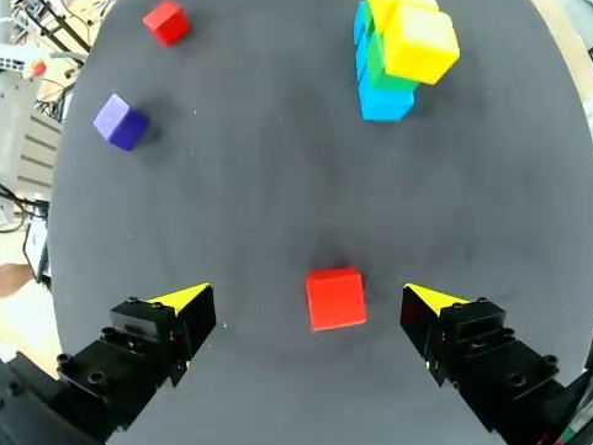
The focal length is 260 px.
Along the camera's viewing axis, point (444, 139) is 169 millimeters out.
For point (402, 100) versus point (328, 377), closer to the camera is point (402, 100).
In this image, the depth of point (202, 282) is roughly 169 millimeters.
